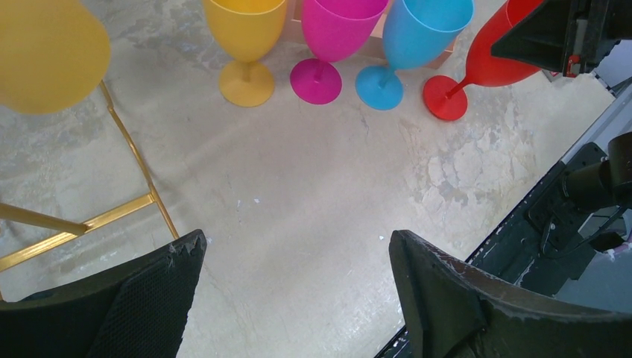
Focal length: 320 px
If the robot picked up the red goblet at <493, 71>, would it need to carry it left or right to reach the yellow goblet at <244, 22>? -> left
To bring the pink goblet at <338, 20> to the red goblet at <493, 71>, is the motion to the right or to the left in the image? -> right
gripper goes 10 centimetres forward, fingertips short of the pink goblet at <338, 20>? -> Yes.
